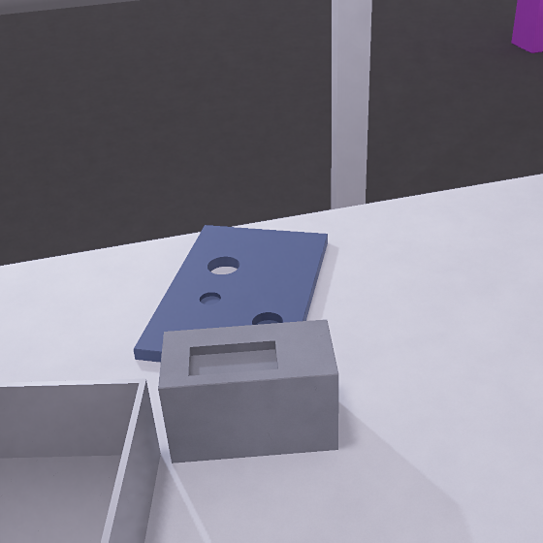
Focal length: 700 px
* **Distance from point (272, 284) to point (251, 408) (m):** 0.171 m
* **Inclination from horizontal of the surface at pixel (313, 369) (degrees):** 0°
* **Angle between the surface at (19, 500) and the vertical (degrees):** 90°
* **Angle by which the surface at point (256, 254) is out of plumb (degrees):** 90°
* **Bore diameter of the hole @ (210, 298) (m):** 0.017 m
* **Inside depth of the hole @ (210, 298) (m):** 0.004 m
